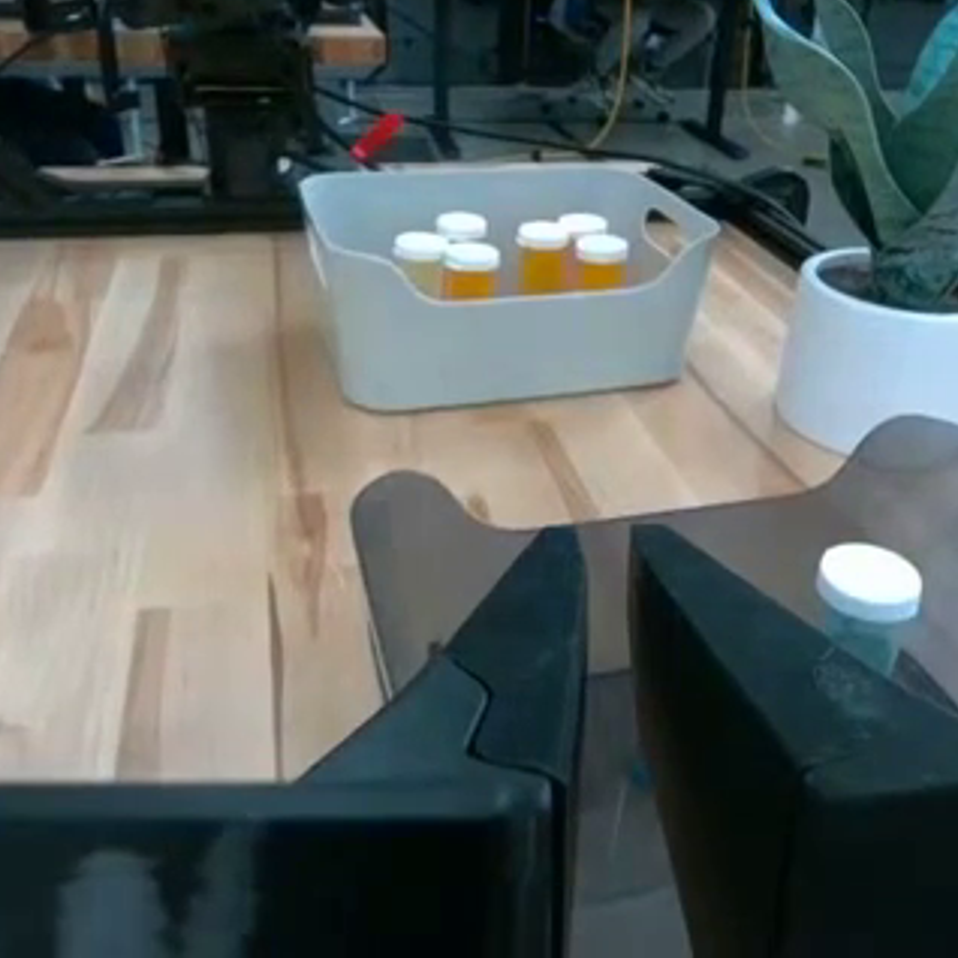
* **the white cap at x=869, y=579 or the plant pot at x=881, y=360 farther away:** plant pot
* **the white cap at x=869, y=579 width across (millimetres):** 27
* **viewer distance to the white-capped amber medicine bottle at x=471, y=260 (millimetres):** 481
